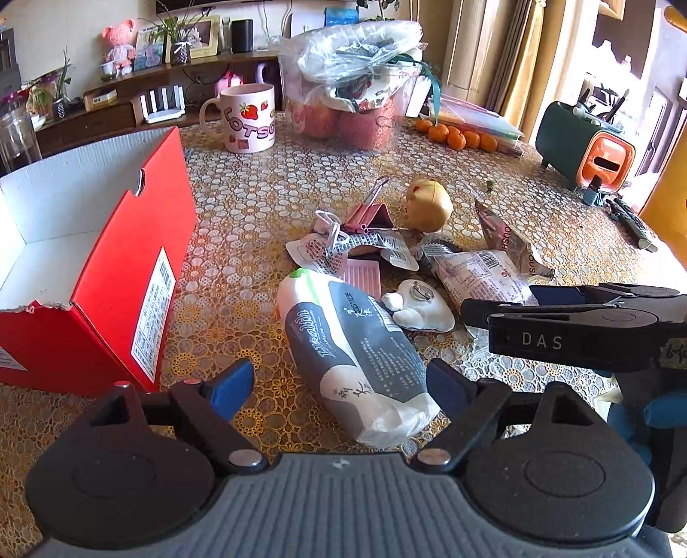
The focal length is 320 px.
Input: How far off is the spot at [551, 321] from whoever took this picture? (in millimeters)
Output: approx. 123 millimetres
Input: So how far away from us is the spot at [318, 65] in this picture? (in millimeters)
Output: approx. 357 millimetres
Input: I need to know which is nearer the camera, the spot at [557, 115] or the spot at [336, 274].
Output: the spot at [336, 274]
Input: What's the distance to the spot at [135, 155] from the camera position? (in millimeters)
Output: approx. 244 millimetres
